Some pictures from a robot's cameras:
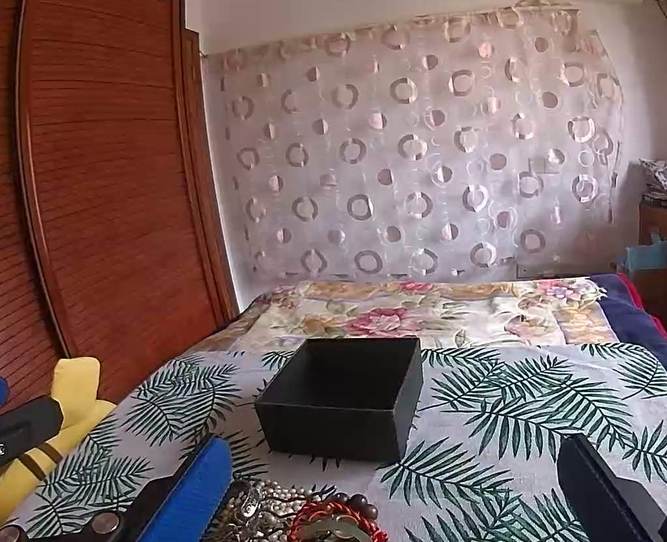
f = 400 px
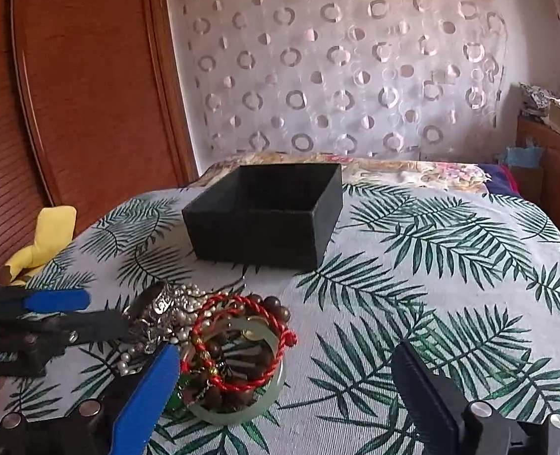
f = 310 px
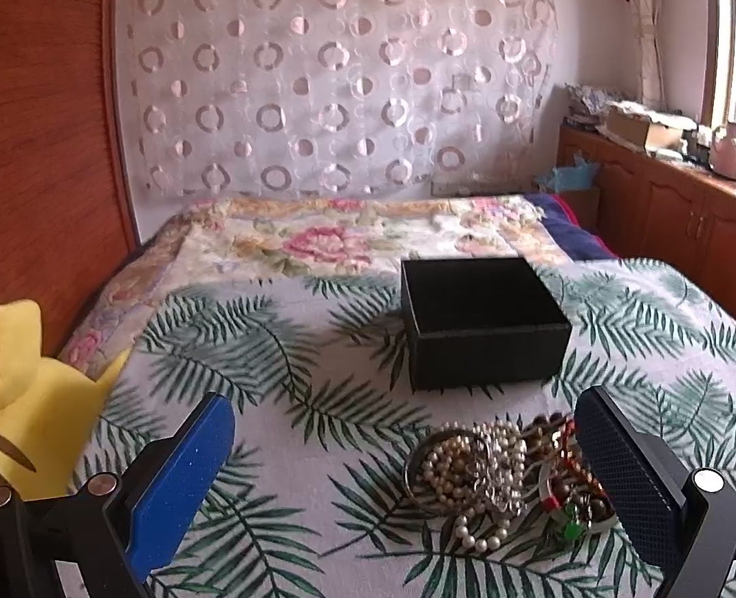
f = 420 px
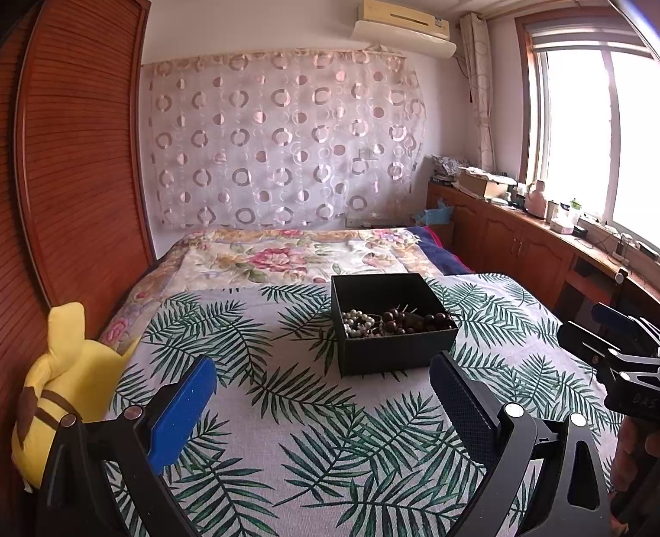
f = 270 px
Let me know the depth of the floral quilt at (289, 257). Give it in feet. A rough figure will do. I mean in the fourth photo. Approximately 4 ft
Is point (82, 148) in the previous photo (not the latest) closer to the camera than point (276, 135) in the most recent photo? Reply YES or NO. YES
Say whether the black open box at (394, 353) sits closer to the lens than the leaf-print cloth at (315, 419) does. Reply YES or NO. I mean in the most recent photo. NO
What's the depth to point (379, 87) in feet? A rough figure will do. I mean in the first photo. Approximately 7 ft
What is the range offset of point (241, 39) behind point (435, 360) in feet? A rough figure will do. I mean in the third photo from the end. Approximately 6 ft
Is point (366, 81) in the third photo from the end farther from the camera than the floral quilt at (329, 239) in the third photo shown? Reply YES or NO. YES
